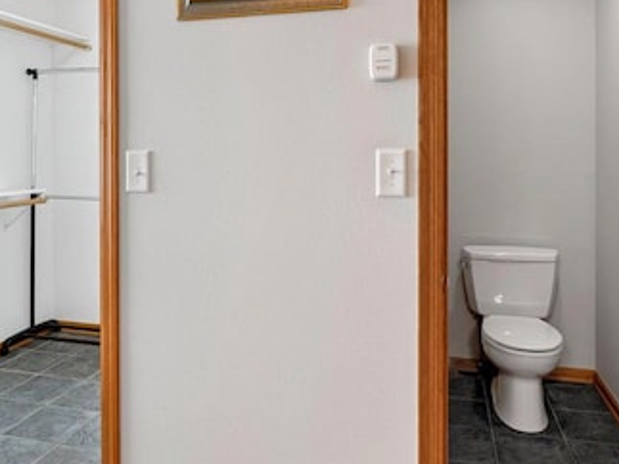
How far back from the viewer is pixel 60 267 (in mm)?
3997

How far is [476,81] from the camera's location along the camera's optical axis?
3189 mm

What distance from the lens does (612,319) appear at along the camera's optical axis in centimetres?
292

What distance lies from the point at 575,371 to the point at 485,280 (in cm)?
78

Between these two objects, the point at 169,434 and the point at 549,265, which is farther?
the point at 549,265

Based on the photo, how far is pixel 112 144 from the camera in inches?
62.0

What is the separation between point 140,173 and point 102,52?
37 centimetres

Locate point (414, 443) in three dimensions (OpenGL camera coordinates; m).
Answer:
(0.26, -0.52, -1.49)

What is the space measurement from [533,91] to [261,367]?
240 cm

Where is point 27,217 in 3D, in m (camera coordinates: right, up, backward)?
(-1.93, 0.11, -3.74)

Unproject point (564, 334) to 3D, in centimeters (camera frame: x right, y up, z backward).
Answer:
(143, -56, -328)

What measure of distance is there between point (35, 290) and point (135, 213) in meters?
2.68

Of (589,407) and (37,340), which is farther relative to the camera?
(37,340)

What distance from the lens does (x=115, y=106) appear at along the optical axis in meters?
1.57

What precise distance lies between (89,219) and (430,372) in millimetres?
3087

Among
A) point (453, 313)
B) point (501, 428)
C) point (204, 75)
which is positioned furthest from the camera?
point (453, 313)

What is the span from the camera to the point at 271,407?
158 cm

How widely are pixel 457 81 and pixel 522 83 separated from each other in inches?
14.1

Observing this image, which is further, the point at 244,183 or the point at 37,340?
the point at 37,340

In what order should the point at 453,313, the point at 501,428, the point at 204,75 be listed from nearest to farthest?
the point at 204,75 < the point at 501,428 < the point at 453,313

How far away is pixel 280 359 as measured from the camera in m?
1.56

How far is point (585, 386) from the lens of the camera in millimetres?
3256

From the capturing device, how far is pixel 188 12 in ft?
4.88
